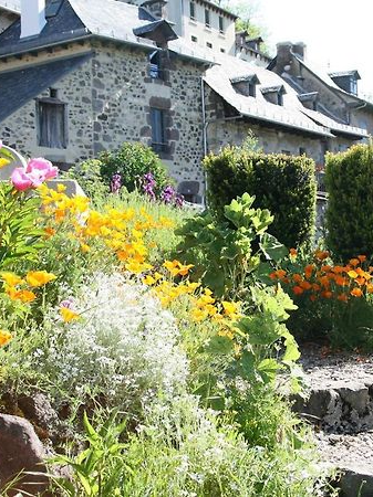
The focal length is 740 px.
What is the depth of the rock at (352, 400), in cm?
495.7
